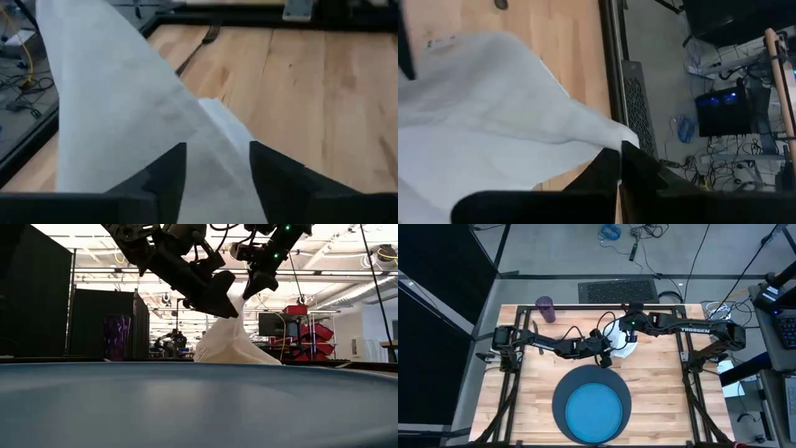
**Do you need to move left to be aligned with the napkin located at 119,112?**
yes

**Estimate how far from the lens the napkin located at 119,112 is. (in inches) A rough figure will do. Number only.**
5

